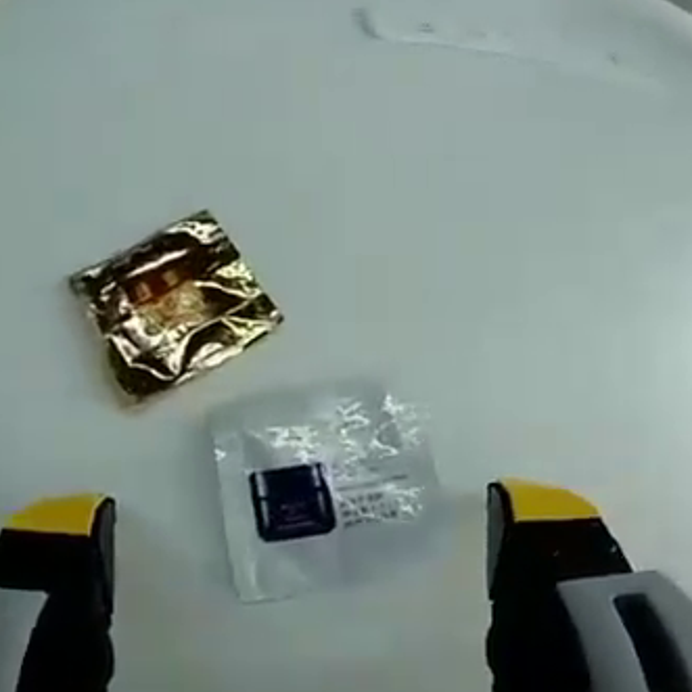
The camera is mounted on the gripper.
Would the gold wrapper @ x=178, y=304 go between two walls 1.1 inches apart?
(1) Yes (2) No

(2) No

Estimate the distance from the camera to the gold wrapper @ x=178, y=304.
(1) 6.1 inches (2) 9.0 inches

(1) 6.1 inches

